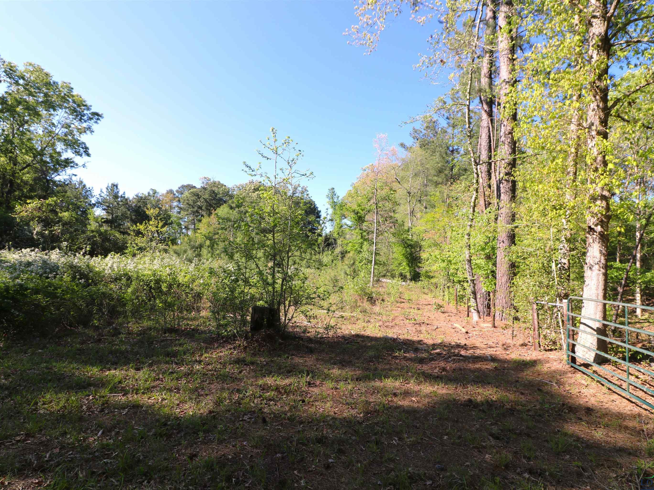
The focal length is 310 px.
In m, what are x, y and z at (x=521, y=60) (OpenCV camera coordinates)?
(4.13, -3.92, 6.54)

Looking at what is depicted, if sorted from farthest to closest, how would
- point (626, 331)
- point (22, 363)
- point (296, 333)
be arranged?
point (296, 333), point (22, 363), point (626, 331)

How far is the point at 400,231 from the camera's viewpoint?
69.9 ft

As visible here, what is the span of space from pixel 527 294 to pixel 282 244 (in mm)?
4897

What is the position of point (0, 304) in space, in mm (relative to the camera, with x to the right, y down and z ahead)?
(-5966, 1098, 5547)

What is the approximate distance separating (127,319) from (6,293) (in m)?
2.28

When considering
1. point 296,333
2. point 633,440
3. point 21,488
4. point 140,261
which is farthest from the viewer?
point 140,261

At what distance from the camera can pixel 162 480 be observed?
8.00ft

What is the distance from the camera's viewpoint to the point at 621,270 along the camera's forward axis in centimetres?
955

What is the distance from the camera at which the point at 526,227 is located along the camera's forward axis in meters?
6.51

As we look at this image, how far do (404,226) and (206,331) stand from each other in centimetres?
2020

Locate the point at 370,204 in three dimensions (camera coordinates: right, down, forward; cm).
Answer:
(276, -258, 1955)

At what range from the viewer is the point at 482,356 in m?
6.18

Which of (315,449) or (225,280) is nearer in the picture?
(315,449)

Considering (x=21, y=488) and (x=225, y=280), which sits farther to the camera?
(x=225, y=280)

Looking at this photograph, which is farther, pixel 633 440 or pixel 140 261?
pixel 140 261

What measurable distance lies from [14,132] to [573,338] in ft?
98.7

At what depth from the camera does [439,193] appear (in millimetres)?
24028

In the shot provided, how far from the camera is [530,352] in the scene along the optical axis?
6.19 m

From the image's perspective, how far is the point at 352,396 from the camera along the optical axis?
13.5 feet

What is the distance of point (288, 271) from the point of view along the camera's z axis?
243 inches

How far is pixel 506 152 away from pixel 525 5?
3.90m

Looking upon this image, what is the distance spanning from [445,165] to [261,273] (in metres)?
25.2
